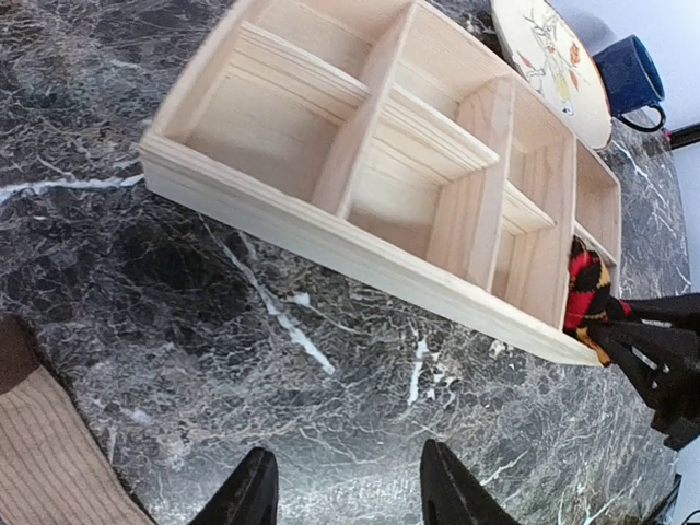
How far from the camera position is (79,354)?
0.140 metres

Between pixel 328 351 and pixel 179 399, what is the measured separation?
7.9 centimetres

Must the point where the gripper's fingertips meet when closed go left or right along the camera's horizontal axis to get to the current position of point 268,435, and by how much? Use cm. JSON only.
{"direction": "left", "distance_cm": 3.8}

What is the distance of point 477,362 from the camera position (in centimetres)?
23.2

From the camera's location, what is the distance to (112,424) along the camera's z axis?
14.1cm

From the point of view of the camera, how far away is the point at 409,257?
149 millimetres

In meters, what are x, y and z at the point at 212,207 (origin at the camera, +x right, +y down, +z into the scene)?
(-0.053, -0.024, 0.149)

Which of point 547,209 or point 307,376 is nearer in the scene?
point 307,376

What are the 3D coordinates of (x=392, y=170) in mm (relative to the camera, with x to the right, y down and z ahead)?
(30, -54, 209)

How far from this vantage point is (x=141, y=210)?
0.159 m

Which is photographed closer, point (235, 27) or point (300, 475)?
point (235, 27)

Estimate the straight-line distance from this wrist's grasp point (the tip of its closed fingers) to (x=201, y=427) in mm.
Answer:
99

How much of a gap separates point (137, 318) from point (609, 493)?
1.682ft

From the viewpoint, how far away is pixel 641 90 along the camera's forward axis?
304 millimetres

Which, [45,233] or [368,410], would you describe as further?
[368,410]

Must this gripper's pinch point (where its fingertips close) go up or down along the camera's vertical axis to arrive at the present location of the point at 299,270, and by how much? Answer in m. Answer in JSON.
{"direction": "up", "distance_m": 0.051}

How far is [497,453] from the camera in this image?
0.233 meters

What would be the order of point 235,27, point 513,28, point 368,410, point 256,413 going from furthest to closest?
1. point 513,28
2. point 368,410
3. point 256,413
4. point 235,27

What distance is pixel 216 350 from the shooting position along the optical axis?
0.167 meters

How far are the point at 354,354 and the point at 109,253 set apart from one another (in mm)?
134

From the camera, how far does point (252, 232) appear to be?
0.167 m

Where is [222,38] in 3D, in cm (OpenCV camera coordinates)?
(-4.9, -9.3, 13.1)

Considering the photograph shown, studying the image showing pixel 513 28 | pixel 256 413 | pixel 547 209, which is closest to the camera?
pixel 256 413

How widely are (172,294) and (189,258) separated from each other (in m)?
0.019

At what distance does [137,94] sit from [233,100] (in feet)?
0.173

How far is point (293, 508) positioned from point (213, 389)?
8.0 centimetres

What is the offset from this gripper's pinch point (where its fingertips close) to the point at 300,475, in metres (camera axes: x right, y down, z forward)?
(-0.024, 0.057, 0.083)
